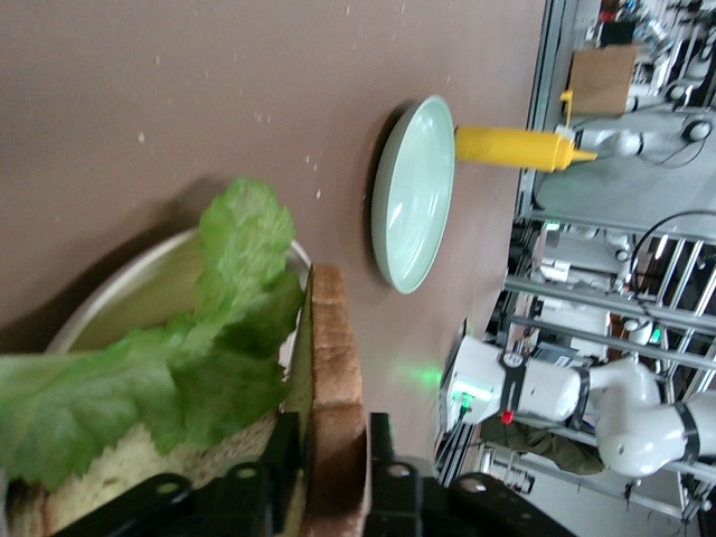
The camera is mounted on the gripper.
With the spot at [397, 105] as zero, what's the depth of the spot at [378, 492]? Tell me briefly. Looks like -30.3 cm.
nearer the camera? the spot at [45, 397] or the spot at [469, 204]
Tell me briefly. The spot at [45, 397] is nearer.
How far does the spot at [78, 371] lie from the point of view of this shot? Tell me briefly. 13.2 cm from the camera.
